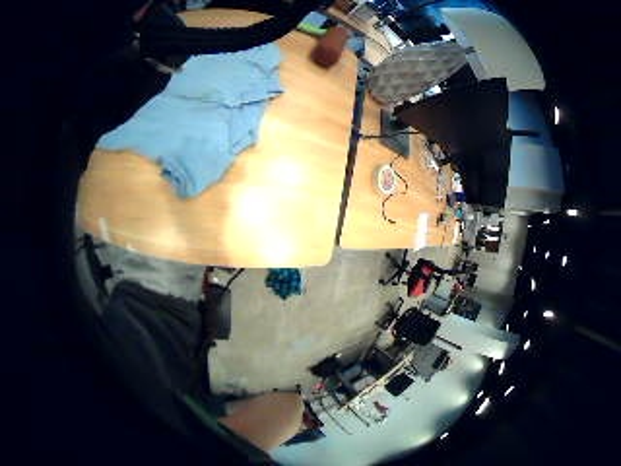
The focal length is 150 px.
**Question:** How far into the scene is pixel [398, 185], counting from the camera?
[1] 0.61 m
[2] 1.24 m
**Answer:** [1] 0.61 m

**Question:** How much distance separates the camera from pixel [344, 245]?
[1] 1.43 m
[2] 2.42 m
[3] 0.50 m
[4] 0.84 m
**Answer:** [3] 0.50 m

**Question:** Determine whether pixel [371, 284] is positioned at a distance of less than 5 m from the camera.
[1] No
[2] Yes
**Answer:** [2] Yes

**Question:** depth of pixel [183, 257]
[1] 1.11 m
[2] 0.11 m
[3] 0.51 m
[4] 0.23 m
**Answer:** [4] 0.23 m

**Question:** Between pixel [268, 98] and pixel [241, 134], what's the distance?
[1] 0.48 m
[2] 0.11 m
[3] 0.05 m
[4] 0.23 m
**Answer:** [2] 0.11 m

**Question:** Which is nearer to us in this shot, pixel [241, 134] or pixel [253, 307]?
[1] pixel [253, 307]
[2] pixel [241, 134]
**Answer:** [2] pixel [241, 134]

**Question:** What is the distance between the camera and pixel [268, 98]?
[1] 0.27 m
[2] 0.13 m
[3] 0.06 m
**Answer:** [1] 0.27 m

